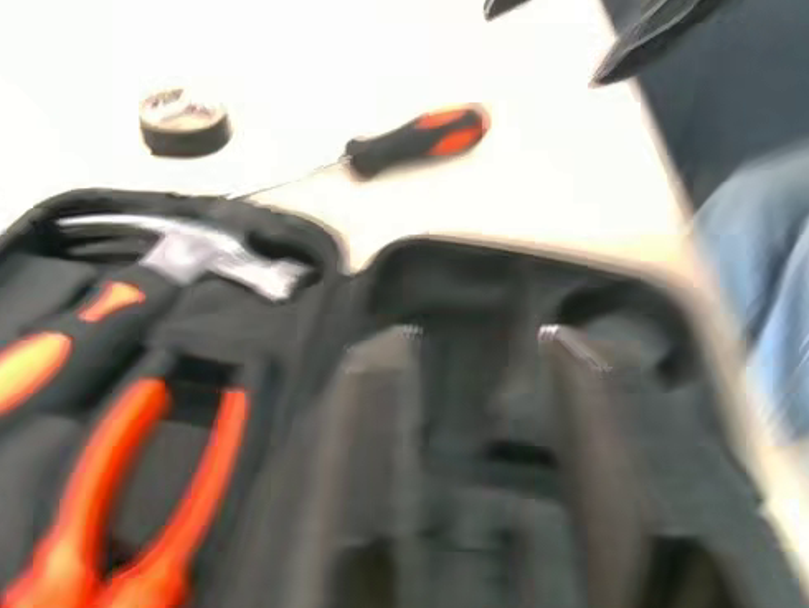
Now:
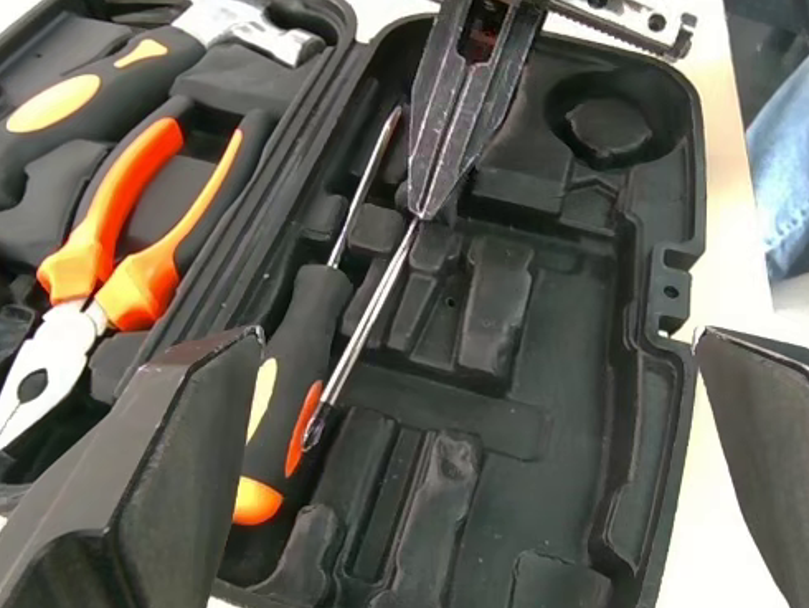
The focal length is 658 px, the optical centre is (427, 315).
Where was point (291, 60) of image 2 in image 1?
[283, 294]
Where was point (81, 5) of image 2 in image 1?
[34, 243]
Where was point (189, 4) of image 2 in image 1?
[160, 236]
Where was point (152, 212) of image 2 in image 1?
[139, 501]
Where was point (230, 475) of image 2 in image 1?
on the gripper
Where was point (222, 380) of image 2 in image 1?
on the gripper
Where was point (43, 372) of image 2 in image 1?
out of view
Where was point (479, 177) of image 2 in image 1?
[504, 420]
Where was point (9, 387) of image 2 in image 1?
out of view
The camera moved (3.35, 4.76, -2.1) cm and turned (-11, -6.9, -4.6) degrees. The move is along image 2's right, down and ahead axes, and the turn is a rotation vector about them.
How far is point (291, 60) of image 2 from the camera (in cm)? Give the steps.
Same point in image 1: (283, 294)
Lens distortion: small
With the camera's turn undone = (283, 294) rotated by (11, 6.9, 4.6) degrees = (369, 158)
Parallax in y = 158 - 60 = 98 px
Pixels from centre = 158 - 315 = -157 px
Depth = (focal length × move down - pixels from centre × move ahead) / parallax = (658 × 4.76 - (-157) × (-2.1)) / 98 = (3132.08 - 329.7) / 98 = 2802.38 / 98 = 28.6 cm
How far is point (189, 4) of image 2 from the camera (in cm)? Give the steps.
Same point in image 1: (160, 236)
Lens distortion: small
With the camera's turn undone = (160, 236) rotated by (11, 6.9, 4.6) degrees = (251, 91)
Parallax in y = 91 - 4 = 87 px
Pixels from centre = 91 - 315 = -224 px
Depth = (focal length × move down - pixels from centre × move ahead) / parallax = (658 × 4.76 - (-224) × (-2.1)) / 87 = (3132.08 - 470.4) / 87 = 2661.68 / 87 = 30.6 cm
